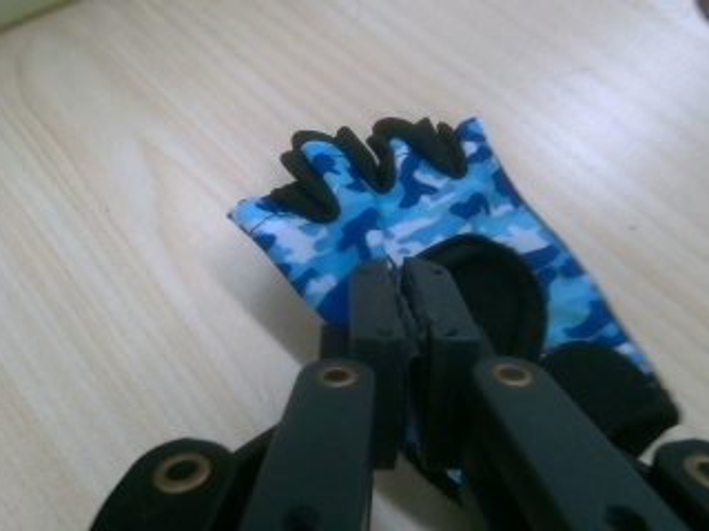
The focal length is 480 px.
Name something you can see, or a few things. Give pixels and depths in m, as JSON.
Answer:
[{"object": "blue camouflage glove", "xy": [435, 235], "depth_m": 0.132}, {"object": "table", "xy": [83, 275], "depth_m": 0.139}]

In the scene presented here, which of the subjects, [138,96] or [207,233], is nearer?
[207,233]

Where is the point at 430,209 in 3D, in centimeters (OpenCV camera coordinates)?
(2.2, -1.6, 13.7)

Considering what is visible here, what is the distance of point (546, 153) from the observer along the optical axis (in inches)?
6.97

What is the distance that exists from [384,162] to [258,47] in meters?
0.085

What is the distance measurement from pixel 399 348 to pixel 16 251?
0.126 m

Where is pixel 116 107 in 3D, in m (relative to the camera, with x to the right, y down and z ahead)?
(-0.084, -0.056, 0.168)

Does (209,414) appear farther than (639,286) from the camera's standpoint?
No

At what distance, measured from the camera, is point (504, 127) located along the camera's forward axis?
18.1 cm

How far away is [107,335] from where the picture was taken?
132 millimetres

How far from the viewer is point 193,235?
0.486 feet

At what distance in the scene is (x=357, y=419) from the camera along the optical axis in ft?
0.199

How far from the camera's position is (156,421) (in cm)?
12.3

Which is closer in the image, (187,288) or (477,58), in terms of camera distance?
(187,288)

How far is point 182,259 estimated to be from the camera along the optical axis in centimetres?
14.4

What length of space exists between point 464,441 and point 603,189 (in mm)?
132

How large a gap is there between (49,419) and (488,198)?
0.432 feet

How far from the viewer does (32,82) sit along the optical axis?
170mm
